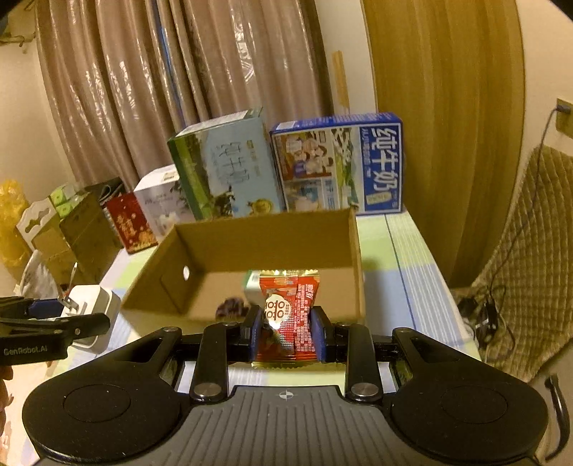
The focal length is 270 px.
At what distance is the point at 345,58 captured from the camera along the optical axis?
69.0 centimetres

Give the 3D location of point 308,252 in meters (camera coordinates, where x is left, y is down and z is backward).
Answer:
(-0.037, 0.008, -0.473)

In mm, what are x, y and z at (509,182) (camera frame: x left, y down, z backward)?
(-717, -209, -624)

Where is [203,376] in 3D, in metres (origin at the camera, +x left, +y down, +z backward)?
(0.022, 0.034, -0.062)

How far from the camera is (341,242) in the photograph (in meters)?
0.450

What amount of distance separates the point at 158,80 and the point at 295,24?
0.792 m

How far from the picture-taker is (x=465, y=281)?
876 mm

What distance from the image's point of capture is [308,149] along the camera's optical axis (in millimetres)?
531

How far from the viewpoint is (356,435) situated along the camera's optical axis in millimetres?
42

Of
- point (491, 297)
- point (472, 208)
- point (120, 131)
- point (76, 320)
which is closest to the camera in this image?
point (76, 320)

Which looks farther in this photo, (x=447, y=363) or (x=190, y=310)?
(x=190, y=310)

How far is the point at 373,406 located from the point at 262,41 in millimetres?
1471

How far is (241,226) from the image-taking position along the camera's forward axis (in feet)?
1.496

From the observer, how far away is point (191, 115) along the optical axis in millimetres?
1250

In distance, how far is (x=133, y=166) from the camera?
1428mm

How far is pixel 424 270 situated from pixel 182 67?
4.672ft

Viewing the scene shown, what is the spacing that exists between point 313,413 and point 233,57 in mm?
1471

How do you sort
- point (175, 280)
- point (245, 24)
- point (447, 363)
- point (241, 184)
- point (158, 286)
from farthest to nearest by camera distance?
point (245, 24) → point (241, 184) → point (175, 280) → point (158, 286) → point (447, 363)

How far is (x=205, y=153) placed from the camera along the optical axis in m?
0.500

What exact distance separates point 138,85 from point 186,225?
1295 mm

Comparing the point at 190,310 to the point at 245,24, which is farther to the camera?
the point at 245,24

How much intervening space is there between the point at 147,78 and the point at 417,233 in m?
1.498

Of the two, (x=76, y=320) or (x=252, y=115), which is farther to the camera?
(x=252, y=115)
